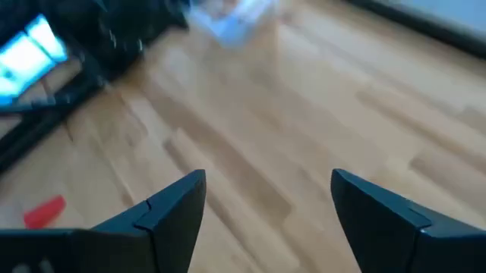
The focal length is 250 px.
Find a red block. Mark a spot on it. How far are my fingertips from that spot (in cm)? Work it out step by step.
Where the fingertips would meet: pixel (271, 179), depth ≈ 10.9 cm
Red block: pixel (45, 211), depth ≈ 41.4 cm
Ahead = object depth − fingertip depth = 41.4 − 10.9 = 30.5 cm
Right of the fingertips ≈ -35.4 cm
Down from the fingertips ≈ 10.7 cm
Total distance = √(ahead² + right² + down²) = √(30.5² + (-35.4)² + 10.7²) = 47.9 cm
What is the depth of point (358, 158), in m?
0.331
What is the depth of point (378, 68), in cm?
37.6
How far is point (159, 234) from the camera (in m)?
0.062
